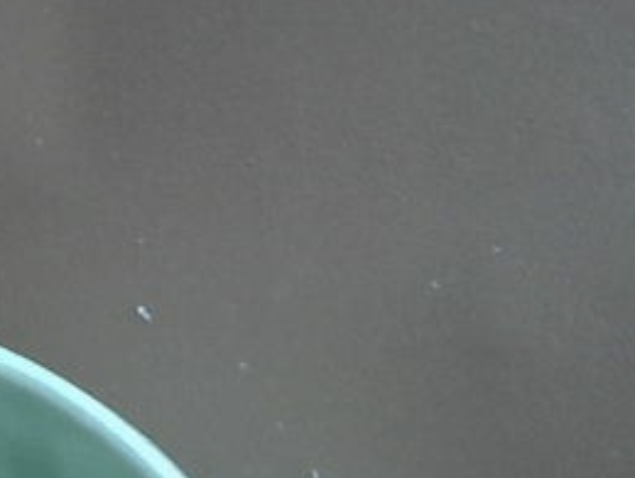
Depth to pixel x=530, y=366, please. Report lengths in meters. It's roughly 0.190 meters from the lens.
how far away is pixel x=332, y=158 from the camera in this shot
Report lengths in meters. It's about 0.193 meters away.
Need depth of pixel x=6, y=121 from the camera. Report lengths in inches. Roughly 7.7 inches from the viewpoint.
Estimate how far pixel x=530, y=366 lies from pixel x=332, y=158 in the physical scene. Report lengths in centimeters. Around 4.7 centimeters, point to point.
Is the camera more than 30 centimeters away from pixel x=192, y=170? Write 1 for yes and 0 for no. 0
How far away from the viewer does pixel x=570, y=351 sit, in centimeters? Estimated at 19.0 centimeters.
